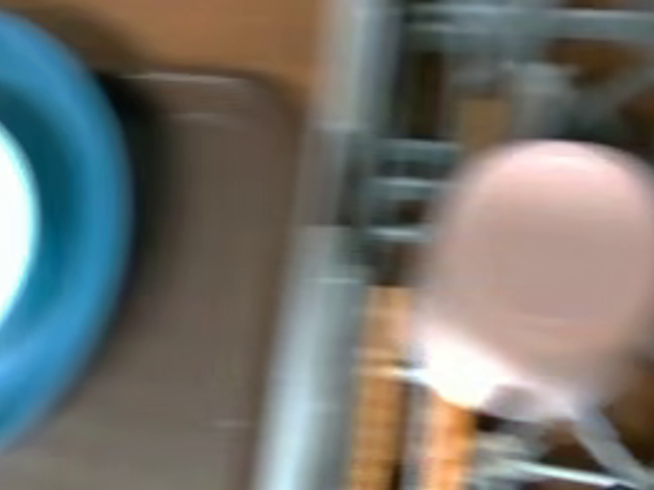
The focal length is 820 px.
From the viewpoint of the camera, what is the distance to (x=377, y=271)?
1.017 ft

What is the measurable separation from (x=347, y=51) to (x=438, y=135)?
0.308 ft

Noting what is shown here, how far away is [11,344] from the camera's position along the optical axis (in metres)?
0.315

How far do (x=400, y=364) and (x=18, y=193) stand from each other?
0.500ft

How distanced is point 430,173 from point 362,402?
92 millimetres

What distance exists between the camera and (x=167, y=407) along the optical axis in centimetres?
31.6

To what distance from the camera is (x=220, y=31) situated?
366 millimetres

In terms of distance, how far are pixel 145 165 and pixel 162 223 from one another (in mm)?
28

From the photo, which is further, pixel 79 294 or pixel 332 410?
pixel 79 294

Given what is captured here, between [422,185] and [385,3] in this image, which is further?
[422,185]

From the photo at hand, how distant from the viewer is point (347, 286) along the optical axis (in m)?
0.258

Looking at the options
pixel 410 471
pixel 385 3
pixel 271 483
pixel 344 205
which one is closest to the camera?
pixel 271 483

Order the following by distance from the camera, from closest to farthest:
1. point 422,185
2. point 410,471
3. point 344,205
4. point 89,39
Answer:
point 344,205, point 410,471, point 422,185, point 89,39

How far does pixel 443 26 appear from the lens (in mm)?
343

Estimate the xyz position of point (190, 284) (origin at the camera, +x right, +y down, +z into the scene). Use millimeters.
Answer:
(-56, 16, 330)

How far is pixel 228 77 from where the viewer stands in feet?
1.157

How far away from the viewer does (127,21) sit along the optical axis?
37.0 cm

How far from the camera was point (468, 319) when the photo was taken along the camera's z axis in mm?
220

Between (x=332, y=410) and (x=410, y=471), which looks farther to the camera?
(x=410, y=471)

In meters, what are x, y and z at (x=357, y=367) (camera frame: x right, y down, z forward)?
(0.009, 0.042, 0.288)

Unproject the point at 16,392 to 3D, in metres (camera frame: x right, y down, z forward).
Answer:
(-0.123, 0.059, 0.309)

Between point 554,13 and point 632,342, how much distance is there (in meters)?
0.171

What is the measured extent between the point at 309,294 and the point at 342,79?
0.212ft
